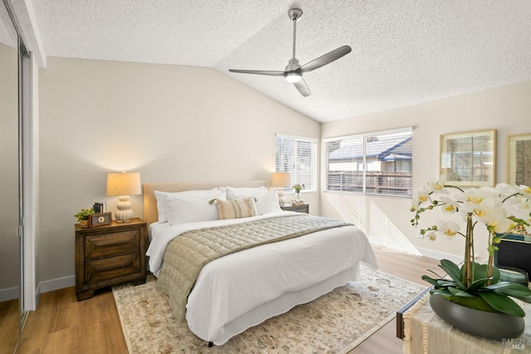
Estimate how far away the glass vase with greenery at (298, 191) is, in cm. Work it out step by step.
Opposite edges: (298, 183), (298, 201)
Actual size ≈ 35.1 cm
Apparent size = 201 - 183 = 18 px
Focal length ≈ 260 px
Depth = focal length · actual size / apparent size = 260 · 35.1 / 18 = 507.0 cm
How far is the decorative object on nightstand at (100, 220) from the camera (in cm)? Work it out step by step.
Opposite edges: (89, 221), (112, 218)
Actual size ≈ 25.6 cm
Apparent size = √((112 - 89)² + (221 - 218)²) = 23 px
Depth = focal length · actual size / apparent size = 260 · 25.6 / 23 = 289.4 cm
